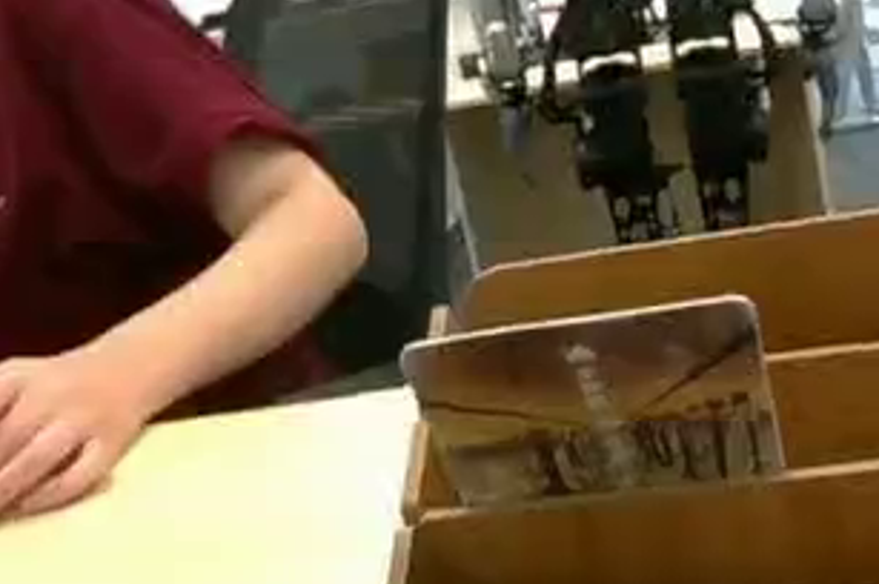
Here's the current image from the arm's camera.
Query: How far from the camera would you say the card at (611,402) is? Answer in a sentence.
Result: Its depth is about 184 mm.
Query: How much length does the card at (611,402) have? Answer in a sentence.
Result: It measures roughly 51 mm.
